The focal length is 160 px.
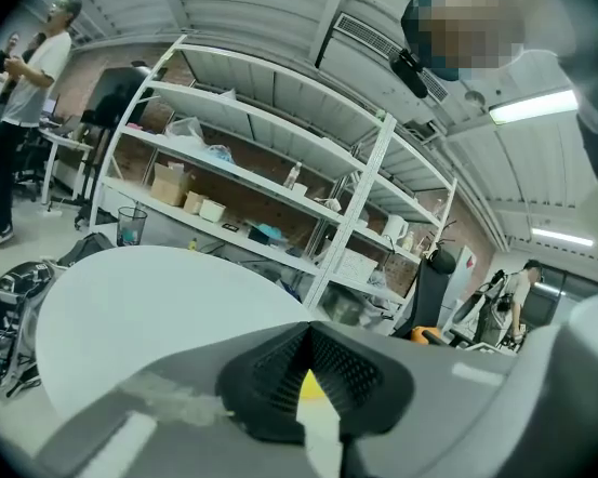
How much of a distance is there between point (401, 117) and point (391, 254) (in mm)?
1717

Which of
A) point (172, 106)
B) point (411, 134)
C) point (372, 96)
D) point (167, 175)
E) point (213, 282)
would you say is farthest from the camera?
point (411, 134)

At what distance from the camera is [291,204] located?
1598 millimetres

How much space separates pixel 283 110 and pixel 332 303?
193.7 centimetres

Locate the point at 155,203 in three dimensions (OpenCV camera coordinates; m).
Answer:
(-0.978, -0.236, 0.891)

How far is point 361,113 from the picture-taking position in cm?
98.6

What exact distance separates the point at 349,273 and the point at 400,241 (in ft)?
2.112

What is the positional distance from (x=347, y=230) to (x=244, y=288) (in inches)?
35.48

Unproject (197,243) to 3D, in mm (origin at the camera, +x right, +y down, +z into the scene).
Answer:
(-992, 49, 1451)

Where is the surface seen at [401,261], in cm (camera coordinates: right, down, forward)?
(141.6, 31.0, 202.2)

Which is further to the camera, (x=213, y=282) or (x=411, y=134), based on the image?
(x=411, y=134)

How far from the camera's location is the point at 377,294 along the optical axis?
1284 mm

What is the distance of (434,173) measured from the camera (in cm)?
119.5

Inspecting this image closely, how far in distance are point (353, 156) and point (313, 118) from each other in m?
0.571

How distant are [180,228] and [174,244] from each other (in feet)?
0.589

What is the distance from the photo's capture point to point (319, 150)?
1.138 metres

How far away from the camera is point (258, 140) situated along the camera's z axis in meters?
1.388

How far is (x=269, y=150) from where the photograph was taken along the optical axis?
149.2 centimetres

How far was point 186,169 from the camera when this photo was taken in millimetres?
1397

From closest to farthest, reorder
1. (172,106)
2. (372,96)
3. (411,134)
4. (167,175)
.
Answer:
1. (167,175)
2. (172,106)
3. (372,96)
4. (411,134)

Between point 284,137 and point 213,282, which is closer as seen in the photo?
point 213,282

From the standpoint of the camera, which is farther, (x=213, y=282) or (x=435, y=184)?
(x=435, y=184)

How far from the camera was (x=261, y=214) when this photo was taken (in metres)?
1.609
